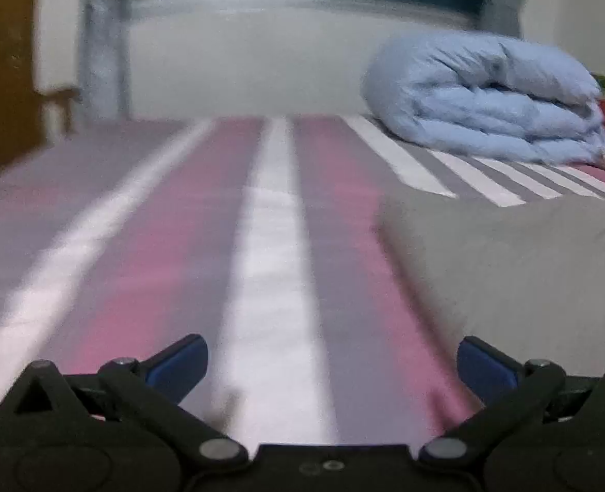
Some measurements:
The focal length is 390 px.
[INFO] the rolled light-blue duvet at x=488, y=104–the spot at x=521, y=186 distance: 27.1 cm
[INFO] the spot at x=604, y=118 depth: 67.3 cm
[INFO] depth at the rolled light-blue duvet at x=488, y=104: 66.7 cm
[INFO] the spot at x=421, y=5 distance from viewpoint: 140.9 cm
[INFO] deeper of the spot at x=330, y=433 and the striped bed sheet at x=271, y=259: the striped bed sheet at x=271, y=259
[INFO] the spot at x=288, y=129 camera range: 82.8 cm
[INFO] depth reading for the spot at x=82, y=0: 116.5 cm
